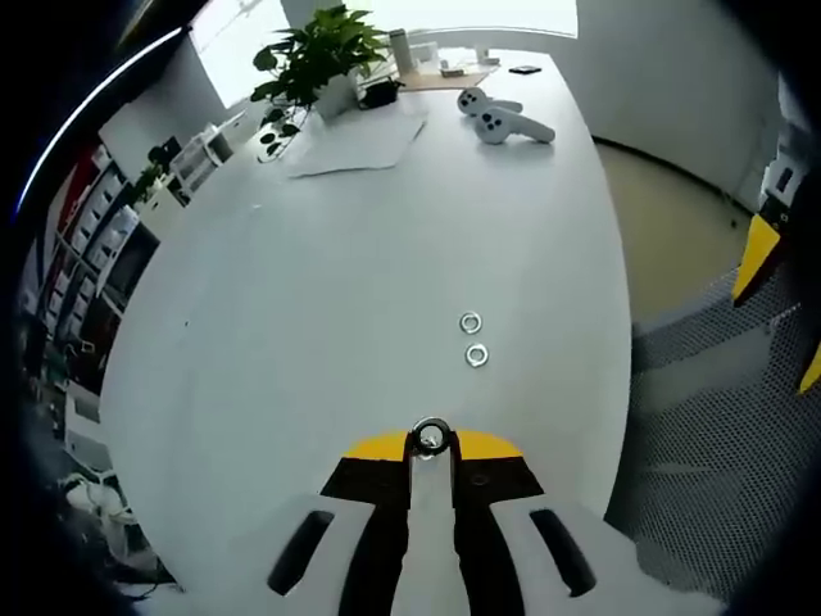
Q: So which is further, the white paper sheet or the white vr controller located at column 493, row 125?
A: the white paper sheet
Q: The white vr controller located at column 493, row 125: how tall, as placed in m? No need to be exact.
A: around 0.05 m
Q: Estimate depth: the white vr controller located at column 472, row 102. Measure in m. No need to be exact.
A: around 0.41 m
